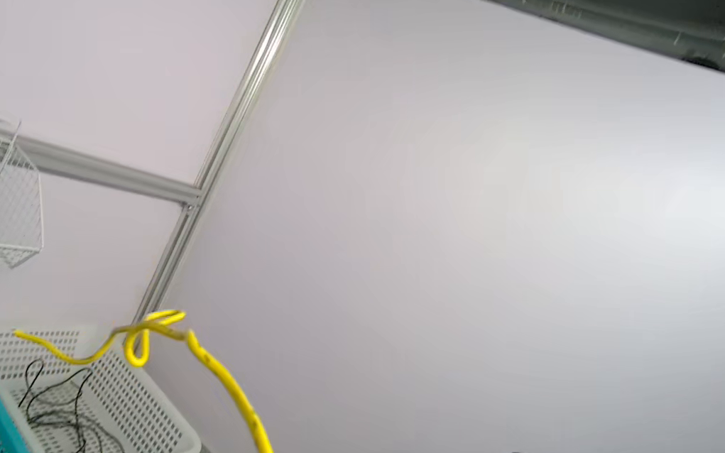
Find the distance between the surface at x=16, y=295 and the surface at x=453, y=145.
80.8 cm
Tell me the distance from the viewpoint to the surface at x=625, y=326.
78.3 cm
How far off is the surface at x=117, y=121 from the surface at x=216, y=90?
23.9 cm
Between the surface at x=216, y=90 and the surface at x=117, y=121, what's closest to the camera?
The surface at x=117, y=121
